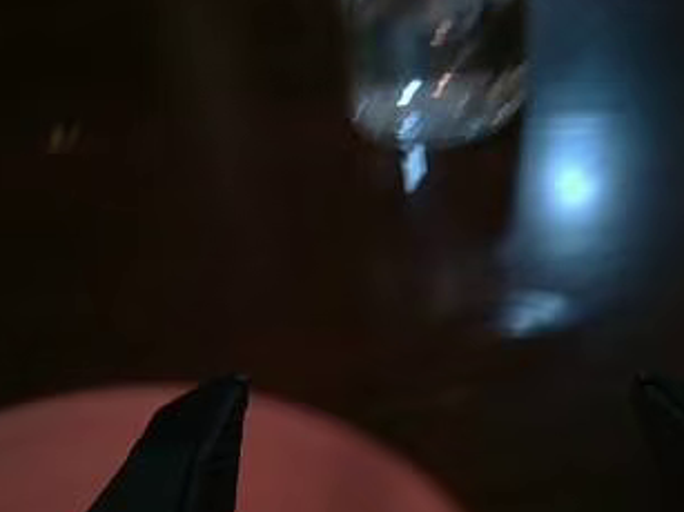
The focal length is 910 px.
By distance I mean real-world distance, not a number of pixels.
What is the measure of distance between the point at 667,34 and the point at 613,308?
0.628 feet

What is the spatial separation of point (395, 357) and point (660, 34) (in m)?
0.234

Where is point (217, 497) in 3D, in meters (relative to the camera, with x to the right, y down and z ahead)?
(-0.012, 0.024, 0.089)

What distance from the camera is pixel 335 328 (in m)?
0.290

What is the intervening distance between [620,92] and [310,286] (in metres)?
0.167

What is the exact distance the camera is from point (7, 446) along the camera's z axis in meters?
0.234

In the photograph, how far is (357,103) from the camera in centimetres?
36.4

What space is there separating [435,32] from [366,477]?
184mm

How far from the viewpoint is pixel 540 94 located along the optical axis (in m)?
0.390

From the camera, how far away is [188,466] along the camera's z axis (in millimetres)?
85

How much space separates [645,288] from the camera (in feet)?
0.941

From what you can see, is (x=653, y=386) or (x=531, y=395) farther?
(x=531, y=395)

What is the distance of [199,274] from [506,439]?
0.133 meters

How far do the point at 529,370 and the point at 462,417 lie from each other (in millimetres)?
27

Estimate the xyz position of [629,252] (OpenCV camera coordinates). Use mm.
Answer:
(96, -1, 302)

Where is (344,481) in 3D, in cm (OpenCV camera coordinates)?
(0.1, 5.3, 21.1)

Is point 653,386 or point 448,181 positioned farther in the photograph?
point 448,181

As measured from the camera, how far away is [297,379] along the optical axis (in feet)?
0.894

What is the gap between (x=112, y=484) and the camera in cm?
8.4

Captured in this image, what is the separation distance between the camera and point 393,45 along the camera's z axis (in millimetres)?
336
